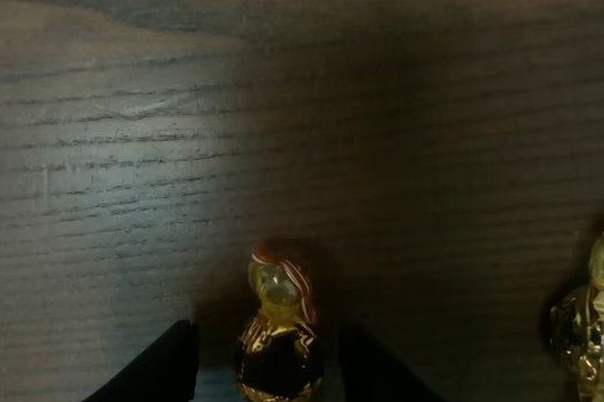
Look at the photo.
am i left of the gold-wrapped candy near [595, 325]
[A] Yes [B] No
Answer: [A]
